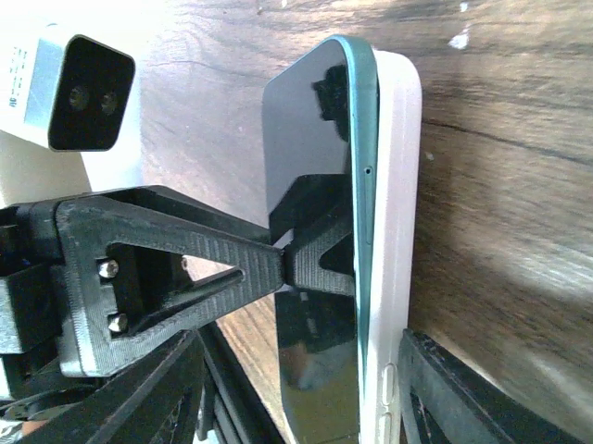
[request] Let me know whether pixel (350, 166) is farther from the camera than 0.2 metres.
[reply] no
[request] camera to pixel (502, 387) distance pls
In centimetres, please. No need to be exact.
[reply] 9 centimetres
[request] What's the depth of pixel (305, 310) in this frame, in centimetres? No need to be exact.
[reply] 13 centimetres
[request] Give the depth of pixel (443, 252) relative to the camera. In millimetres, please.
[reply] 102 millimetres
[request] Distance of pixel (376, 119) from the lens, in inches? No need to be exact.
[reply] 3 inches
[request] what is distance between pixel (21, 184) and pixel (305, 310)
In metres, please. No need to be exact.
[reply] 0.12 metres
